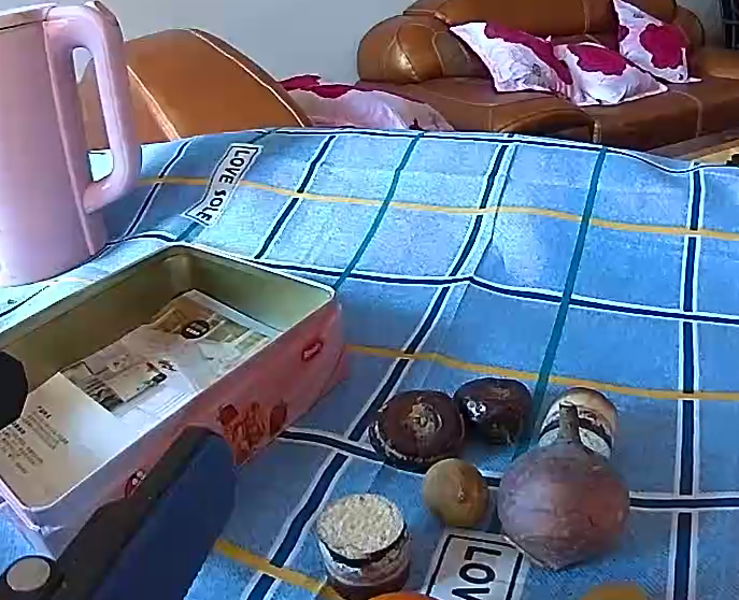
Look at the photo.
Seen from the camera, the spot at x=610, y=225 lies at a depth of 0.437 metres.
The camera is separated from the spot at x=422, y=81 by 2.384 metres.
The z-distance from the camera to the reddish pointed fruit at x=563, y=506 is 0.218 metres.
